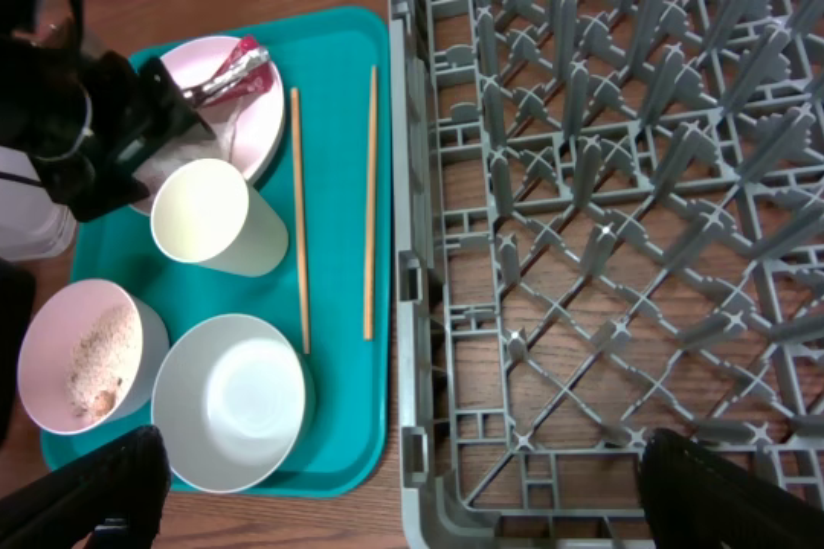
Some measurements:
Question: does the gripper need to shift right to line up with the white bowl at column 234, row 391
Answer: no

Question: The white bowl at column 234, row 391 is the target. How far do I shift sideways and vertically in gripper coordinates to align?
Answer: 132mm left and 173mm down

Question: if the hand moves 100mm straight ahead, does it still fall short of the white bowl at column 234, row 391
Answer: yes

